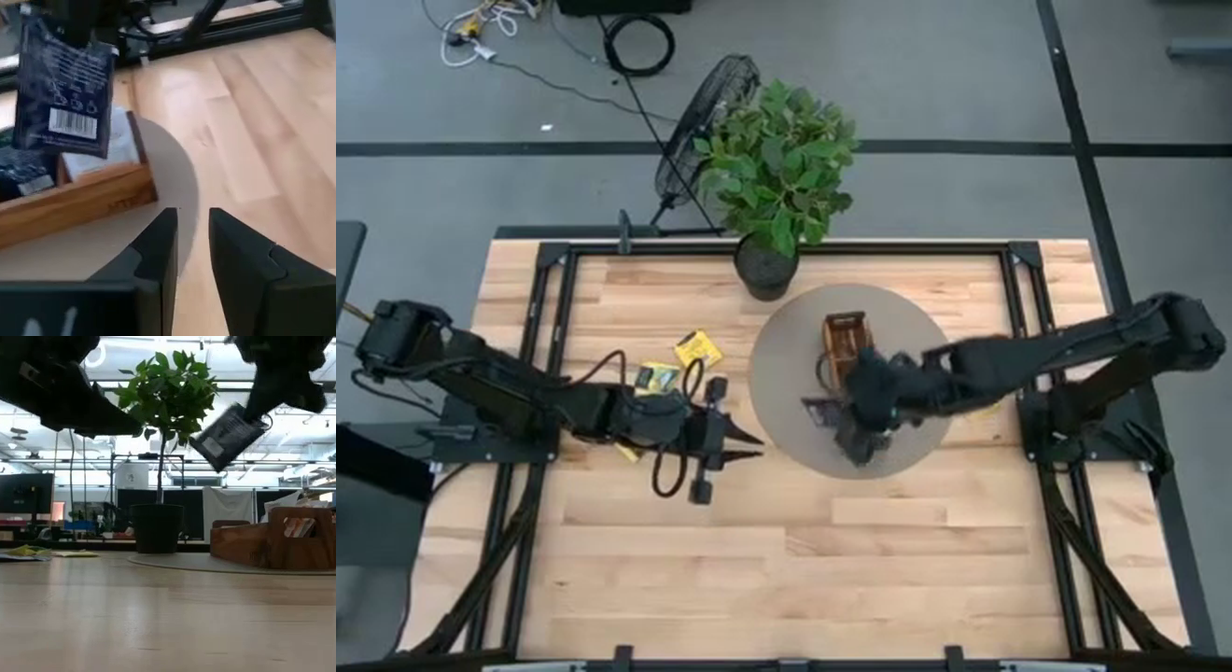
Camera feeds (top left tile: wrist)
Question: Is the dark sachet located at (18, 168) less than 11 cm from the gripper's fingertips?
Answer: no

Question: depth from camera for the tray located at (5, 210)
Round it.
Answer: I'd say 26 cm.

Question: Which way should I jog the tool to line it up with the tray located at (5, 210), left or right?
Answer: Easy: left.

